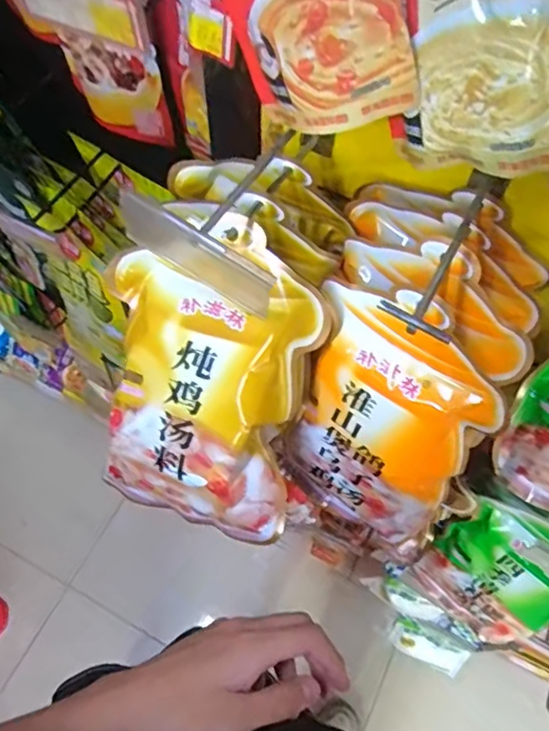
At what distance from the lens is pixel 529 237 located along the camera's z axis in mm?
395

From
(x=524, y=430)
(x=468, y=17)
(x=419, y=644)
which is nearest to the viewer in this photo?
(x=468, y=17)

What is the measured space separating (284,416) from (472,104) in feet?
0.677

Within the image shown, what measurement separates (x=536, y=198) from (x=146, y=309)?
10.73 inches

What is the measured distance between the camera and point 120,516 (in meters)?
1.462

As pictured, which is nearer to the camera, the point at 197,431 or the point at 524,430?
the point at 197,431

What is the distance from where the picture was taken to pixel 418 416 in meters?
0.361

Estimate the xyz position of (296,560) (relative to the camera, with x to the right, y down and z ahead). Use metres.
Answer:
(0.054, 0.475, 1.369)

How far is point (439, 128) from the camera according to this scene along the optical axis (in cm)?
28.8

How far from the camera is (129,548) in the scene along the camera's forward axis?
147.6cm

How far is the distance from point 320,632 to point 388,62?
36.1cm

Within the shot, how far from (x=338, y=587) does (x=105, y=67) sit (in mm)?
1184

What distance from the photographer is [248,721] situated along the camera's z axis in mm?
360

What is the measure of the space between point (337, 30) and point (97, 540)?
141.1cm

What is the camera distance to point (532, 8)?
0.236 m

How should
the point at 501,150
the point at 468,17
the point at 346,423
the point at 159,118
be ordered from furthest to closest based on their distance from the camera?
the point at 159,118 > the point at 346,423 > the point at 501,150 > the point at 468,17

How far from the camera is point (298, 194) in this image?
403mm

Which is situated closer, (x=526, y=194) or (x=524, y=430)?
(x=526, y=194)

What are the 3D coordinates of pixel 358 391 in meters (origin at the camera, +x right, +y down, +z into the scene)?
(0.057, 0.018, 0.379)

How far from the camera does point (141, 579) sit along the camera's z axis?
147.6cm

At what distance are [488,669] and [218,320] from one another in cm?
120.2

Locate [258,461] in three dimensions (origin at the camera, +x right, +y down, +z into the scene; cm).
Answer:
(-1.1, 6.4, 37.6)

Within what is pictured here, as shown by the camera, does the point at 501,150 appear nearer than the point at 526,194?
Yes
